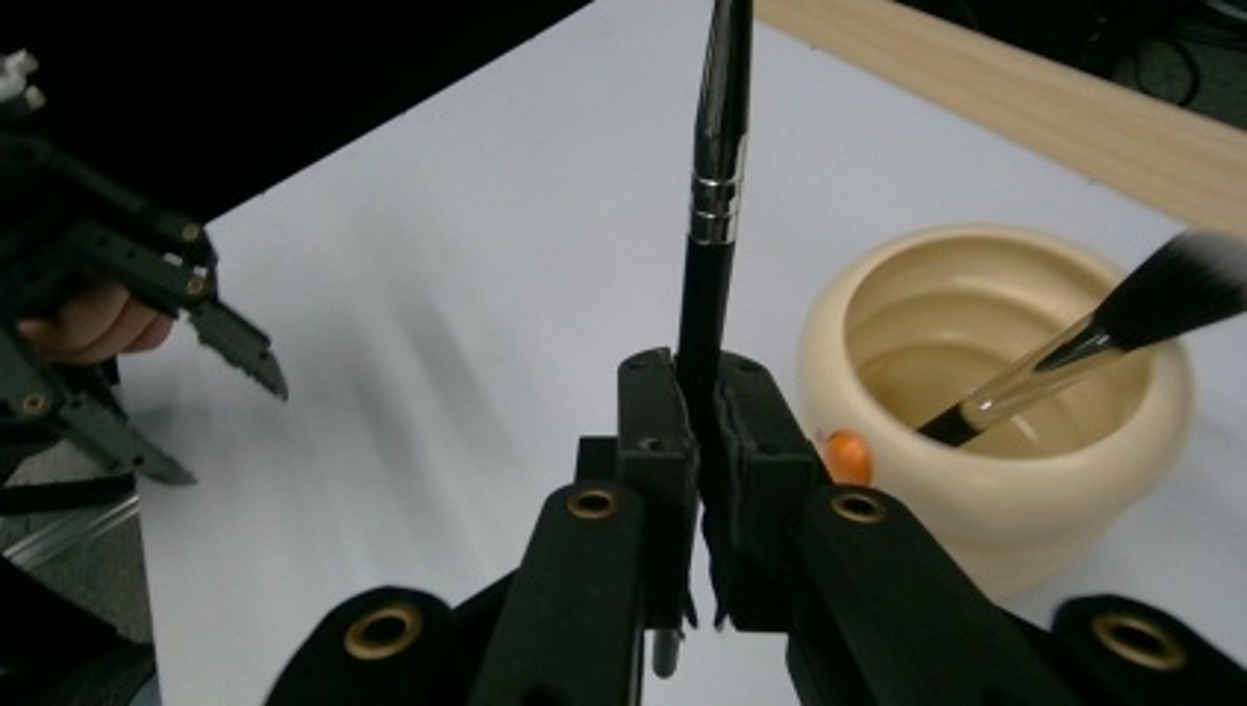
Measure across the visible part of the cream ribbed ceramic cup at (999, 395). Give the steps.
True span ≈ 9.8 cm
Endpoints: (873, 252), (1111, 521)
Span in the image = √((1111 − 873)² + (521 − 252)²) = 359 px
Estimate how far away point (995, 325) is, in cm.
23.0
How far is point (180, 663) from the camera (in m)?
0.294
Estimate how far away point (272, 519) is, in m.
0.327
